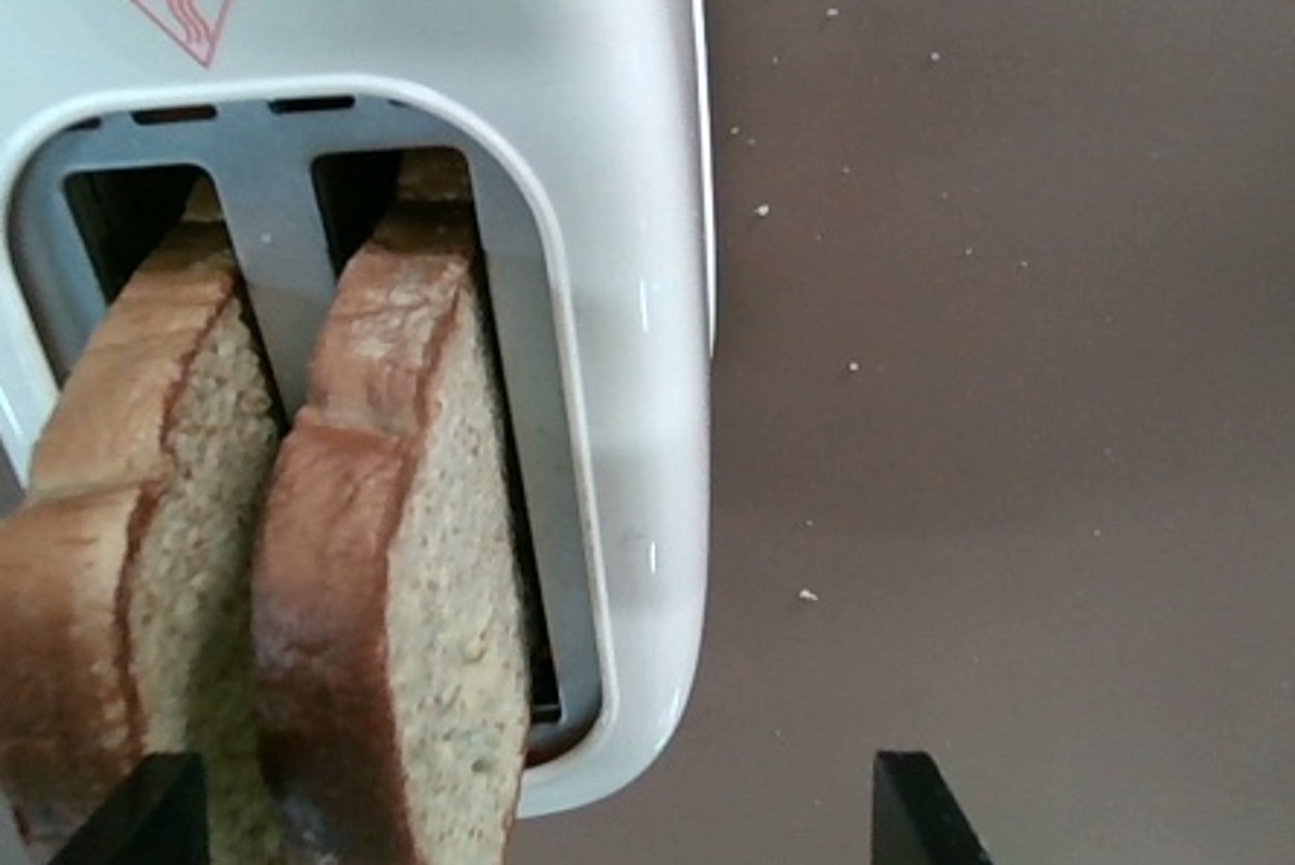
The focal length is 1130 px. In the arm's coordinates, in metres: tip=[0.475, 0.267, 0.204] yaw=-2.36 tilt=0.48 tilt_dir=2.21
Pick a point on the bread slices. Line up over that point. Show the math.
Bread slices: at (272, 598)
Where the gripper would land: (577, 537)
Error right in the picture ~ -0.031 m
Error up in the picture ~ 0.038 m (measured in the arm's xy plane; from this camera angle, the point appears below the landing spot)
Picture right, in the arm's axes = (cos(yaw), sin(yaw)) = (cos(-2.36), sin(-2.36)) = (-0.710, -0.704)
Picture up, in the arm's axes = (-sin(yaw), cos(yaw)) = (0.704, -0.710)
Move = error right * picture right + error up * picture up = -0.031 * (-0.710, -0.704) + 0.038 * (0.704, -0.710) = (0.049, -0.005) m
Goal = tip + move = (0.475, 0.267) + (0.049, -0.005) = (0.524, 0.262) m
Distance to move = sqrt(0.049**2 + (-0.005)**2) = 0.049 m
Lined up before moving (within 0.02 m)? 0.049 >= 0.02, so no
